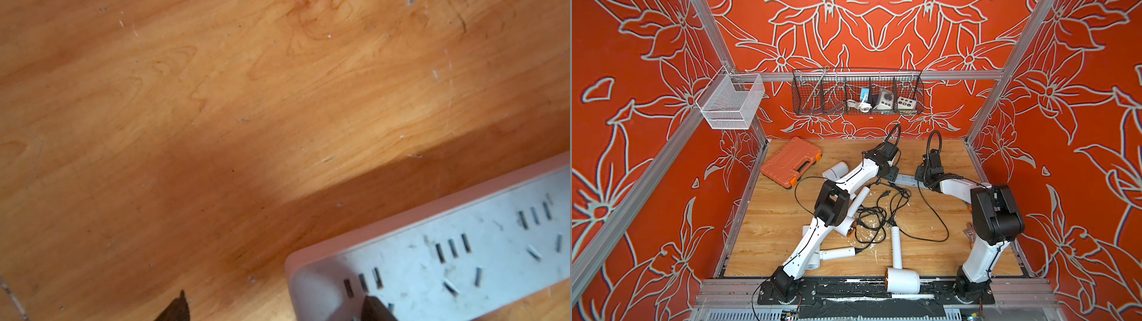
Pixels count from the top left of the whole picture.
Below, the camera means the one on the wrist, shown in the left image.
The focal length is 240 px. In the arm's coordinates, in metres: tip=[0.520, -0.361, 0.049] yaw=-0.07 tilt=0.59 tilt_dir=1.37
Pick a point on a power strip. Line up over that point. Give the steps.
Power strip: at (483, 263)
Where the gripper would land: (269, 287)
Error right in the picture ≈ 0.088 m
Error up in the picture ≈ 0.015 m
Picture right, in the arm's axes = (cos(yaw), sin(yaw)) = (cos(-0.07), sin(-0.07)) = (0.998, -0.070)
Picture up, in the arm's axes = (-sin(yaw), cos(yaw)) = (0.070, 0.998)
Move = error right × picture right + error up × picture up = 0.088 × (0.998, -0.070) + 0.015 × (0.070, 0.998) = (0.089, 0.009) m
New position = tip + move = (0.520, -0.361) + (0.089, 0.009) = (0.609, -0.352) m
Length of the move = √(0.089² + 0.009²) = 0.089 m
Lined up already (within 0.02 m)? 0.089 ≥ 0.02, so no
